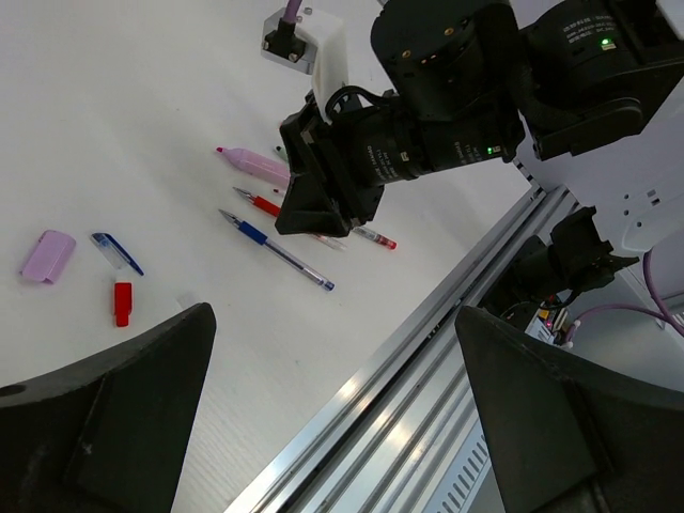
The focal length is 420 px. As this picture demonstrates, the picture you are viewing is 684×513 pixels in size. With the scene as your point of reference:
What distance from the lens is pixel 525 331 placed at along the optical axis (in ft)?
1.799

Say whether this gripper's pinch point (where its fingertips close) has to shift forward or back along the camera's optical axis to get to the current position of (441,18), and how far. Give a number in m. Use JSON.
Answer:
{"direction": "forward", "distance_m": 0.052}

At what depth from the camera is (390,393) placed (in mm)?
419

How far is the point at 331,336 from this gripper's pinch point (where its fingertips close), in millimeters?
268

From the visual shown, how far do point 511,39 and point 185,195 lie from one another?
306 millimetres

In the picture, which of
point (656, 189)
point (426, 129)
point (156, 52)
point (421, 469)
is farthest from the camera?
point (156, 52)

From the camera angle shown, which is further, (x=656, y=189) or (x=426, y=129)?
(x=656, y=189)

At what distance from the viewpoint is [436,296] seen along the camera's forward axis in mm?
506

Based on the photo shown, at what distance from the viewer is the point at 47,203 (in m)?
0.334

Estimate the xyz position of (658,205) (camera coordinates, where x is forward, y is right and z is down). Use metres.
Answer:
(0.422, 0.323, -0.056)

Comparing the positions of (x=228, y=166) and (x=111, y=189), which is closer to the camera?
(x=111, y=189)

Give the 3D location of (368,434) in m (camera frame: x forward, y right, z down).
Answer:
(0.386, 0.023, 0.162)

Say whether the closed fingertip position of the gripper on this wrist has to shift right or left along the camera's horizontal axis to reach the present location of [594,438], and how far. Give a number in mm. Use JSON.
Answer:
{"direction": "right", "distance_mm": 45}

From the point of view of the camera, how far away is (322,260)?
44.4 centimetres

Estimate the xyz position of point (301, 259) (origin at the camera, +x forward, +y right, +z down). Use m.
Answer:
(0.433, -0.043, -0.001)

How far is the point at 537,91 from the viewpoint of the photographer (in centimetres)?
23.4

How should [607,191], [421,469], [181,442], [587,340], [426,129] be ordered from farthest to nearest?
1. [607,191]
2. [587,340]
3. [421,469]
4. [426,129]
5. [181,442]

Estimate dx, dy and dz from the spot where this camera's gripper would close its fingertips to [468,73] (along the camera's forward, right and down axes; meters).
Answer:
(0.067, 0.067, -0.117)

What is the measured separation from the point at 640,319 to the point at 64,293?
838 mm

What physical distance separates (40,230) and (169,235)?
0.096 meters

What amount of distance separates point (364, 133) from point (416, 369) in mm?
267

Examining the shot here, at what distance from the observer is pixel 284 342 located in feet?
1.260

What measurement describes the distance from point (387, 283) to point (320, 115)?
0.236 m

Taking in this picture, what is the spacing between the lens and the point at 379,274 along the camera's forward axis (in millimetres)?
476

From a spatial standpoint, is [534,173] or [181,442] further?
[534,173]

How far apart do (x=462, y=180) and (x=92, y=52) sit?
49.5cm

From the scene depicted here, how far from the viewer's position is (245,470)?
32.3cm
